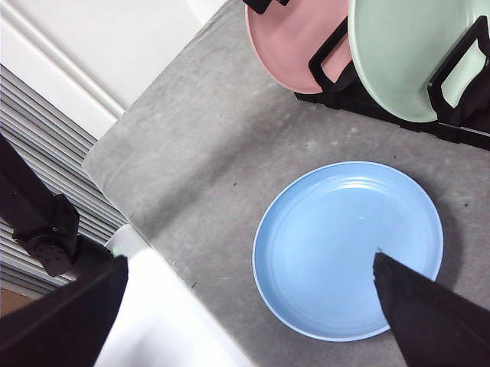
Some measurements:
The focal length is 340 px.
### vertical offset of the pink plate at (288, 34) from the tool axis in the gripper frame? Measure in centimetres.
The gripper's vertical error to the pink plate at (288, 34), expressed in its own frame, is 9.1 centimetres up.

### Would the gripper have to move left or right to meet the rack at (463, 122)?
Aligning the TCP with the rack at (463, 122) requires a shift to the right.

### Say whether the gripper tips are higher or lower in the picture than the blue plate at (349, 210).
The gripper tips are lower in the picture.

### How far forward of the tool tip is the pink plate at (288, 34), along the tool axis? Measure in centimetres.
The remaining forward travel before the fingers are even with the pink plate at (288, 34) is 43.4 centimetres.

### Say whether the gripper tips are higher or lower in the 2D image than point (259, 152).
In the 2D image, the gripper tips appear lower than point (259, 152).

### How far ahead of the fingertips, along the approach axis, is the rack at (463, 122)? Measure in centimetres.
Measured along the approach axis, the fingertips are short of the rack at (463, 122) by 26.4 centimetres.

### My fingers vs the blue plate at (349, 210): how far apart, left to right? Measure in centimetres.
Lining my fingers up with the blue plate at (349, 210) takes a sideways move of 11.2 centimetres right.

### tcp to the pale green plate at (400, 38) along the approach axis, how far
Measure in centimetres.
Only counting the approach direction, the pale green plate at (400, 38) is forward of the fingertip plane by 29.3 centimetres.

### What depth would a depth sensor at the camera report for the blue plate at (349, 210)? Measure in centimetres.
In camera coordinates, the blue plate at (349, 210) has a depth of 39.3 centimetres.

